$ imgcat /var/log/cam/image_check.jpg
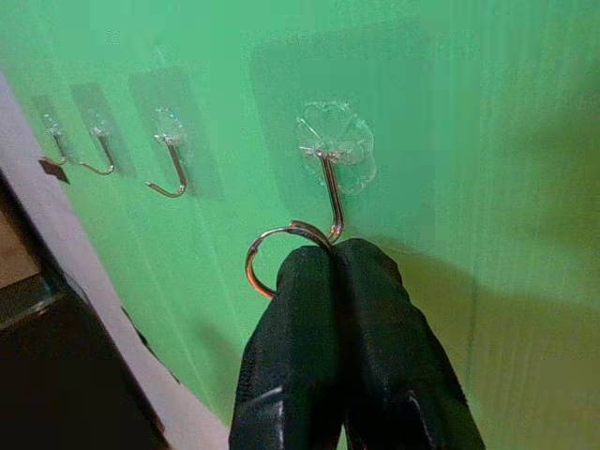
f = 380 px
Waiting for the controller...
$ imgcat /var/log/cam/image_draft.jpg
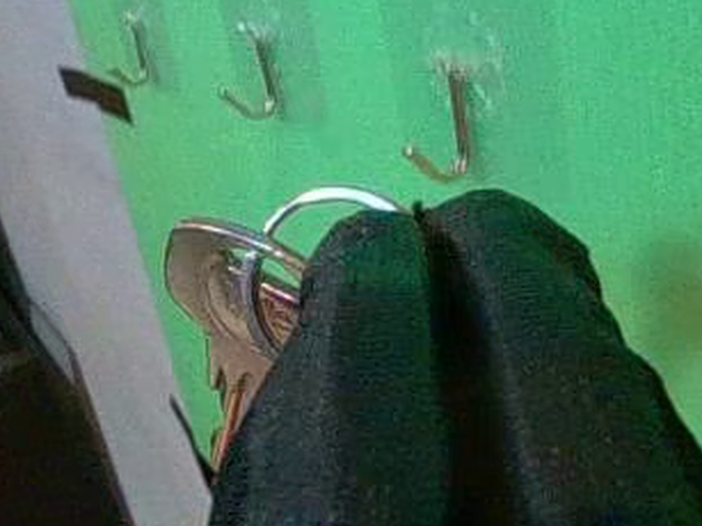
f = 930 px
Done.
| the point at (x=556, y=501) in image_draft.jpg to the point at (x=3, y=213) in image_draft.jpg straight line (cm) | 83.4 |
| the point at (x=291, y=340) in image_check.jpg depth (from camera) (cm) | 6.4 |
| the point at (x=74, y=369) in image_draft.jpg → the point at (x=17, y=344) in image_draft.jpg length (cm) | 5.3 |
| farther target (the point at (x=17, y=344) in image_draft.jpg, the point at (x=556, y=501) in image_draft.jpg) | point at (x=17, y=344) in image_draft.jpg |
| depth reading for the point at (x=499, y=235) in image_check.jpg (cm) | 7.8 |
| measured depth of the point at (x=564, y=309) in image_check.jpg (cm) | 7.6 |
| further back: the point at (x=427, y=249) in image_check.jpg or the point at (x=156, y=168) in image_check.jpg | point at (x=156, y=168) in image_check.jpg |
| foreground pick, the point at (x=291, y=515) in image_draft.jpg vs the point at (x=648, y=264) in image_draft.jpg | point at (x=291, y=515) in image_draft.jpg |
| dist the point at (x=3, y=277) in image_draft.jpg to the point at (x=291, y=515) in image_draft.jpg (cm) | 86.6 |
